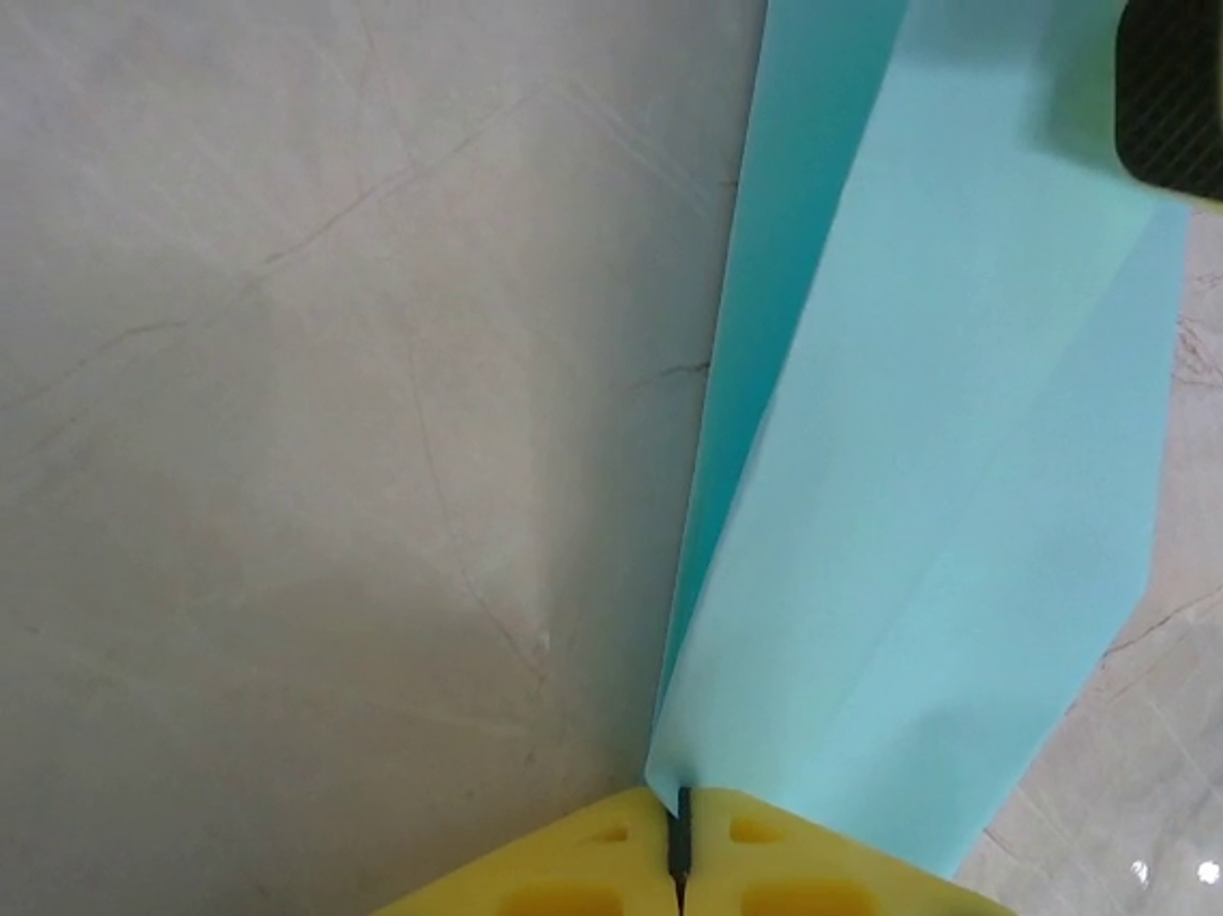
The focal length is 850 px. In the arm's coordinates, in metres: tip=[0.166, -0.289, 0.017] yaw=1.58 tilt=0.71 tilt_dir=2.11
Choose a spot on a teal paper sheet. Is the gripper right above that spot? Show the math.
Teal paper sheet: at (923, 569)
Spot straight below the gripper: (664, 825)
Offset right in the picture: about 0.033 m
Offset up in the picture: about 0.027 m
Picture right, in the arm's axes = (cos(yaw), sin(yaw)) = (cos(1.58), sin(1.58)) = (-0.009, 1.000)
Picture up, in the arm's axes = (-sin(yaw), cos(yaw)) = (-1.000, -0.009)
Move = offset right * picture right + offset up * picture up = 0.033 * (-0.009, 1.000) + 0.027 * (-1.000, -0.009) = (-0.027, 0.033) m
New position = tip + move = (0.166, -0.289) + (-0.027, 0.033) = (0.139, -0.256) m
Length of the move = sqrt((-0.027)^2 + 0.033^2) = 0.043 m
Lined up (within 0.02 m)? 0.043 >= 0.02, so no
